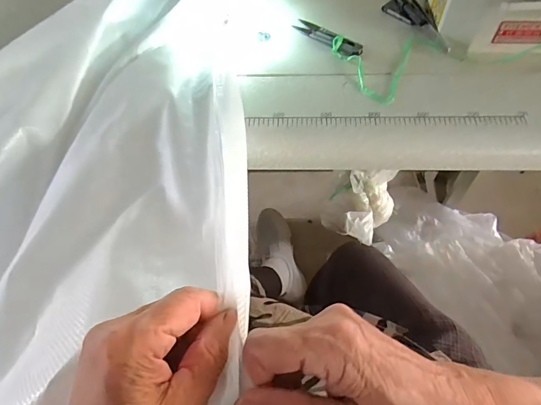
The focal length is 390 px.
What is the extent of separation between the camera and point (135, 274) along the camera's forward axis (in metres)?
0.27

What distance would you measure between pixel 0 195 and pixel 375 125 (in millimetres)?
380

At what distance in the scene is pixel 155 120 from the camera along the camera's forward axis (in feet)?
1.22

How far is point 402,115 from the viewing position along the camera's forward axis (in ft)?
1.33

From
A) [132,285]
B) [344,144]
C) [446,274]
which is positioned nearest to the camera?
[132,285]

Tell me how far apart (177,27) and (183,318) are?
0.38m

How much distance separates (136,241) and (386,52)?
351 mm

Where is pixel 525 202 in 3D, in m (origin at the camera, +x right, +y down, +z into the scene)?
(0.695, 0.001, 1.064)

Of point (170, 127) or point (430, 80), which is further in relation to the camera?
point (430, 80)

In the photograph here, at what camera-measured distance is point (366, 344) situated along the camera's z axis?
0.599ft

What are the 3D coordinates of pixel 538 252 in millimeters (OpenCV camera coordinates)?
(547, 103, 799)

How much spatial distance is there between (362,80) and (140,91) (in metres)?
0.23

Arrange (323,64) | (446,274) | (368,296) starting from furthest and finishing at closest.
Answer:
(446,274)
(368,296)
(323,64)

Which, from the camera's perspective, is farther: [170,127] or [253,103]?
[253,103]

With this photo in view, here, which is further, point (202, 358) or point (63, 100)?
point (63, 100)

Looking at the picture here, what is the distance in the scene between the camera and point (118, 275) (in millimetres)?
271

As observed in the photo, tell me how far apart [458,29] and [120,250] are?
0.41m

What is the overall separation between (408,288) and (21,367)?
1.377 feet

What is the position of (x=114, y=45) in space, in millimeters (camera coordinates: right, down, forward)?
(-180, -182, 452)

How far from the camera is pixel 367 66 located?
445 millimetres

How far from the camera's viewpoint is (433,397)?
182 mm

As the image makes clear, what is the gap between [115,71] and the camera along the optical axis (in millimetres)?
416

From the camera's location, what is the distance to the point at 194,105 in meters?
0.38
